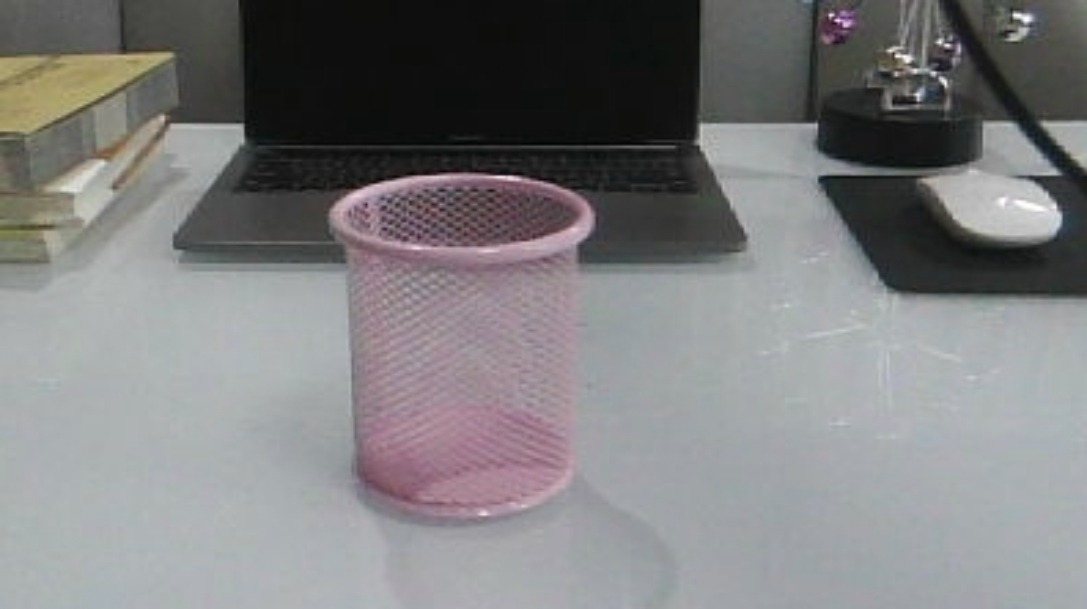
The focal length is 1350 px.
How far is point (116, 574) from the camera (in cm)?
43.9
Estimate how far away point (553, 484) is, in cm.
47.4
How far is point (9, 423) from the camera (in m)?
0.540
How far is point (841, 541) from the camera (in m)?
0.454
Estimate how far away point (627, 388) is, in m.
0.574
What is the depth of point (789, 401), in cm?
55.3
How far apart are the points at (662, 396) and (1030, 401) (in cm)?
15.0
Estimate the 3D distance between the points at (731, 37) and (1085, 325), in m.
0.569
